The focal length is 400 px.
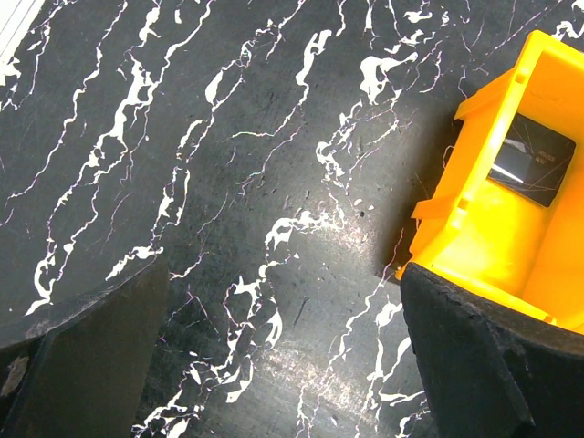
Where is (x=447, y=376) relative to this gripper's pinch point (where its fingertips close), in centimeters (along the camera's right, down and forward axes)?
(4.6, 2.3, -4.4)

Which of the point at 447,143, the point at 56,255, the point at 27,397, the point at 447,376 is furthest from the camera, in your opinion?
the point at 447,143

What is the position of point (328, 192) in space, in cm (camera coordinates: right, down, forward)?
(2.8, -2.1, 31.5)

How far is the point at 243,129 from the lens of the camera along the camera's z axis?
1.025 feet

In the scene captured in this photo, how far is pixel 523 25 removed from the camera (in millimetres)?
336

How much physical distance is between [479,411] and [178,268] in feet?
0.822

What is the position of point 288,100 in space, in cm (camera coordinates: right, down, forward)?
(-0.3, -9.4, 31.7)

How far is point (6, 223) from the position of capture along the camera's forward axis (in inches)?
11.61

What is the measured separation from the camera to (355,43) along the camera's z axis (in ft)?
1.062

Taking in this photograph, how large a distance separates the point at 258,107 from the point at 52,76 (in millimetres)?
162

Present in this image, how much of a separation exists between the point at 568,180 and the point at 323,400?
0.878ft

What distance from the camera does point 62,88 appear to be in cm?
30.4

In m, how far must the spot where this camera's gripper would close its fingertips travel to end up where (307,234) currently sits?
0.163

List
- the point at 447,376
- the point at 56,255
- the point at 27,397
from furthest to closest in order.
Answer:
the point at 56,255 → the point at 447,376 → the point at 27,397

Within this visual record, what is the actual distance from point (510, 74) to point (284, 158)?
0.539 feet

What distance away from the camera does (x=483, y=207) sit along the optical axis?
0.321 meters

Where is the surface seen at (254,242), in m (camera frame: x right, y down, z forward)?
(-0.030, 0.018, 0.308)

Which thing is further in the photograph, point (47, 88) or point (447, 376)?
point (47, 88)

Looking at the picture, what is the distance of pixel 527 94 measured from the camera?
0.297 m

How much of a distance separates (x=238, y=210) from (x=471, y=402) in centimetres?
23.7

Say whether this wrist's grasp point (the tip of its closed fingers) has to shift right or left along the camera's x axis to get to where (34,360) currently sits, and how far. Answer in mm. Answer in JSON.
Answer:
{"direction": "left", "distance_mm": 43}

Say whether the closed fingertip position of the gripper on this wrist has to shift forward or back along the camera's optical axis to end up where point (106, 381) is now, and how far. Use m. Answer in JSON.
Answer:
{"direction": "back", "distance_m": 0.050}

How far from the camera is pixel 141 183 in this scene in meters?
0.304

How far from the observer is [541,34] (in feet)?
0.820

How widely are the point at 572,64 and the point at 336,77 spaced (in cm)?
16.0

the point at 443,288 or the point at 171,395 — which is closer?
the point at 443,288

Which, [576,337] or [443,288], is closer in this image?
[576,337]
